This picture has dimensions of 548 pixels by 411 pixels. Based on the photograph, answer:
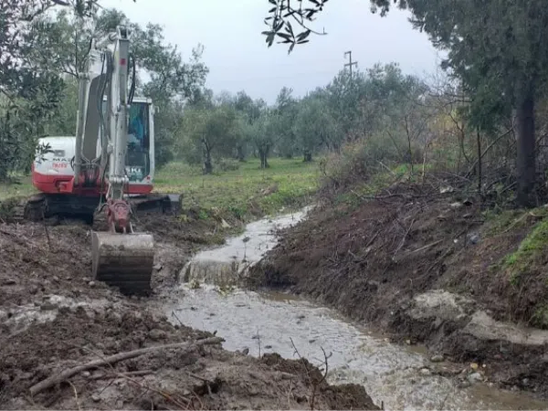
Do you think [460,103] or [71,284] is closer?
[71,284]

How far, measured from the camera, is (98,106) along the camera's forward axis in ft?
39.3

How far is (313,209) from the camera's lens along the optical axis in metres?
19.6

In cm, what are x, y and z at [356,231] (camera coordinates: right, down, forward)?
(162, 51, 1318)

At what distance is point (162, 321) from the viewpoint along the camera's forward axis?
7.53 meters

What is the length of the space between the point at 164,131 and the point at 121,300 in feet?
102

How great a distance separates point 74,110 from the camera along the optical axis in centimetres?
2995

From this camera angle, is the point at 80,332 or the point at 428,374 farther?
the point at 428,374

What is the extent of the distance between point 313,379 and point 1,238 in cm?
761

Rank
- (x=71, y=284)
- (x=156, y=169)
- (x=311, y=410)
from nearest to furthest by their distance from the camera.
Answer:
(x=311, y=410) < (x=71, y=284) < (x=156, y=169)

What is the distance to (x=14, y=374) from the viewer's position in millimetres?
5265

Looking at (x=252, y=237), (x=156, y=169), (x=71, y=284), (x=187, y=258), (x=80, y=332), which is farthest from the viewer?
(x=156, y=169)

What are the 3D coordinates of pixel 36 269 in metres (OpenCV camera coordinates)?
(-3.59, 0.97, 9.98)

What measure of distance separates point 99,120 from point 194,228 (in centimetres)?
574

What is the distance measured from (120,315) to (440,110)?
10184 millimetres

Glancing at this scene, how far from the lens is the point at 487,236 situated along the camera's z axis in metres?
10.3

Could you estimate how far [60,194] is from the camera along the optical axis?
15766 millimetres

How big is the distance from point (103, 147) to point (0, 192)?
38.0 feet

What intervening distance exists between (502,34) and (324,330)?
485cm

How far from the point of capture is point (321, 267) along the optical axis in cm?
1282

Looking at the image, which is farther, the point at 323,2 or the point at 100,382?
the point at 100,382

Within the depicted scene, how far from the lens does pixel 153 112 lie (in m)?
15.9

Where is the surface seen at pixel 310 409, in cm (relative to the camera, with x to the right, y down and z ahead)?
(26, 147, 483)
